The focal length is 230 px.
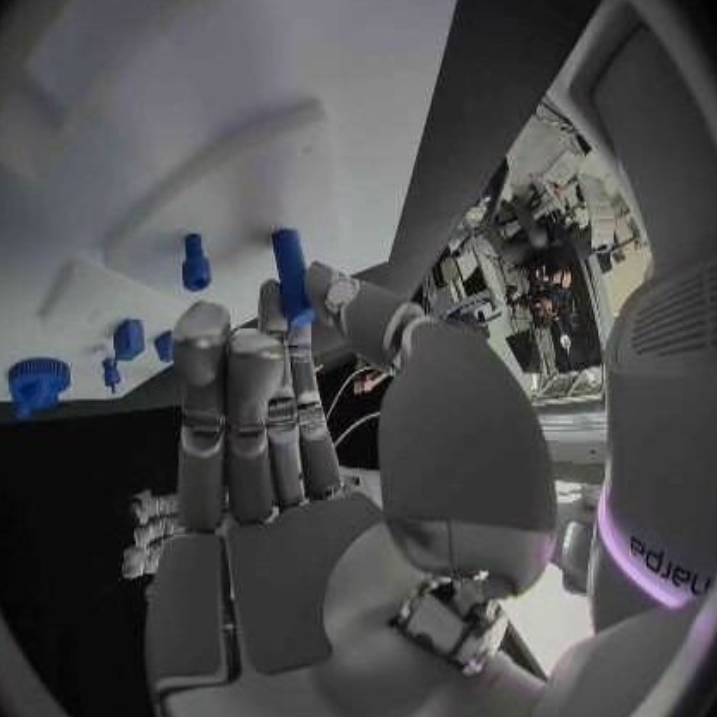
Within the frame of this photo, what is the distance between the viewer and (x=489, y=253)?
2698mm

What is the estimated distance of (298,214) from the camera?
0.114 metres

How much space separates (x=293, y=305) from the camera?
0.112 meters

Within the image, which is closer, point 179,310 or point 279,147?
point 279,147

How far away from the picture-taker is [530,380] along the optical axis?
2796 millimetres

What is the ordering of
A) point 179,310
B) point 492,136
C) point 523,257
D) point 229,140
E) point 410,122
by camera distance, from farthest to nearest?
point 523,257 → point 179,310 → point 492,136 → point 410,122 → point 229,140

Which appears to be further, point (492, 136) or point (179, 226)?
point (492, 136)

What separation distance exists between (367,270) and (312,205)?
0.434ft

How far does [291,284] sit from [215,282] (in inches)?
2.44

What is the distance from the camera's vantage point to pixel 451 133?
0.331 feet

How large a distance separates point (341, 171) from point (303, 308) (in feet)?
0.194

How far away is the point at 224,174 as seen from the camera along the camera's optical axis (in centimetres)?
7.0

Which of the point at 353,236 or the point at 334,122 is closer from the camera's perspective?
the point at 334,122

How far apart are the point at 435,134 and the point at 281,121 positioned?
84 mm

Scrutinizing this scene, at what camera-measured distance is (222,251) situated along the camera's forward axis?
10.7 cm

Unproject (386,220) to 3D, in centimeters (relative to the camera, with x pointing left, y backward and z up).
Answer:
(-2.1, -16.1, 8.2)

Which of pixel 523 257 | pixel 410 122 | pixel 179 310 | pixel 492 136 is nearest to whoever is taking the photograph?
pixel 410 122

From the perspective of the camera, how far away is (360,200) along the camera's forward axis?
12.8 cm

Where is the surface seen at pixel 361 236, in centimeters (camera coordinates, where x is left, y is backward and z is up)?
(-0.3, -16.8, 7.5)

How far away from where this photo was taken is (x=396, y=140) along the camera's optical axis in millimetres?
94

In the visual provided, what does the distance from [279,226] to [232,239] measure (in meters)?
0.026

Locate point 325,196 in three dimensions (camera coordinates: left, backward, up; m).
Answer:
(0.017, -0.113, 0.070)

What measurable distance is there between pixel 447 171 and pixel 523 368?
10.934ft
